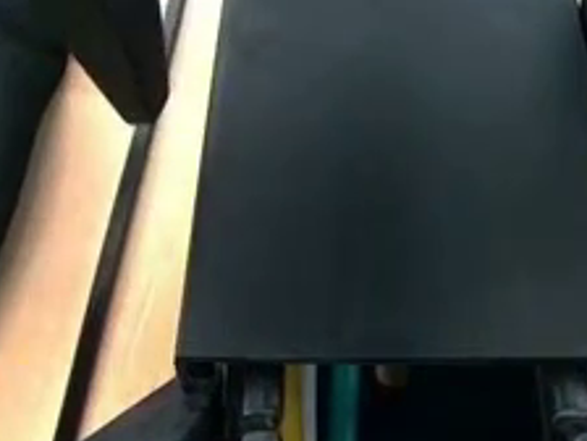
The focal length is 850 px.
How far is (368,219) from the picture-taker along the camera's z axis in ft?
0.311

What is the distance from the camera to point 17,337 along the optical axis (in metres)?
0.149

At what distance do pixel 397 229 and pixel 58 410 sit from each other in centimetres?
7.5

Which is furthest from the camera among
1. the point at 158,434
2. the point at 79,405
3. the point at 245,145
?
the point at 79,405

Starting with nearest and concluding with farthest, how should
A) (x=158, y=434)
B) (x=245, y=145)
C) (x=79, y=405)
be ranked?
(x=158, y=434) → (x=245, y=145) → (x=79, y=405)

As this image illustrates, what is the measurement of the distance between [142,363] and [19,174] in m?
0.045

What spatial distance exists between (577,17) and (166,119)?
9.2 cm

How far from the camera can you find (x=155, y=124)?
17.5cm

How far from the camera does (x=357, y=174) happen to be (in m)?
0.098

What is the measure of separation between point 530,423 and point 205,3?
123 mm

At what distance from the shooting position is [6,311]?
152mm

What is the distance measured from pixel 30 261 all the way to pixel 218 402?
0.077m

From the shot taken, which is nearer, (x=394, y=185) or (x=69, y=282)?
(x=394, y=185)

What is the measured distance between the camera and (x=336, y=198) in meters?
0.097

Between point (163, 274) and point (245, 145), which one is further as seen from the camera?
point (163, 274)

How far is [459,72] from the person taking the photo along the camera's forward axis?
4.14 inches

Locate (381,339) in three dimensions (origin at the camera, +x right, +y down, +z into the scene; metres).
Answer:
(0.009, 0.012, 0.087)

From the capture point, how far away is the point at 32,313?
0.152 meters

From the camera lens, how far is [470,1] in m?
0.112

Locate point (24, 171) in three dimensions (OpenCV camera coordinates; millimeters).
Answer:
(-51, -9, 165)

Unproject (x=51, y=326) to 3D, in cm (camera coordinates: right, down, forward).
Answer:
(-4.2, 1.9, 15.0)

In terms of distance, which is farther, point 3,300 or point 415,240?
point 3,300

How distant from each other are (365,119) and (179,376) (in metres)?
0.037
